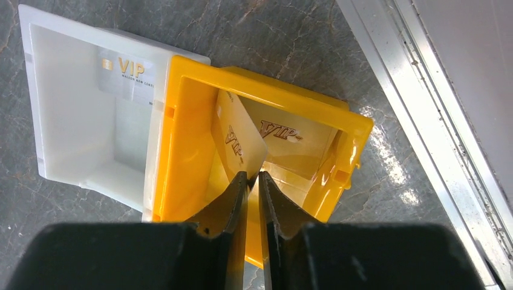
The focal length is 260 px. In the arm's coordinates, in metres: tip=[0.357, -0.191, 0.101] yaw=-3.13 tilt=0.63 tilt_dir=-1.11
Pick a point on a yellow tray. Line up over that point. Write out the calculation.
Yellow tray: at (187, 171)
Where the gripper would land: (275, 147)
Gap right in the picture ~ -0.066 m
Gap up in the picture ~ -0.021 m
Picture right, in the arm's axes = (cos(yaw), sin(yaw)) = (cos(-3.13), sin(-3.13)) = (-1.000, -0.012)
Picture up, in the arm's axes = (-sin(yaw), cos(yaw)) = (0.012, -1.000)
Move = gap right * picture right + gap up * picture up = -0.066 * (-1.000, -0.012) + (-0.021) * (0.012, -1.000) = (0.066, 0.022) m
Goal = tip + move = (0.357, -0.191) + (0.066, 0.022) = (0.423, -0.169) m
Length of the move = sqrt(0.066**2 + 0.022**2) = 0.070 m
Lined up already (within 0.02 m)? 0.070 >= 0.02, so no
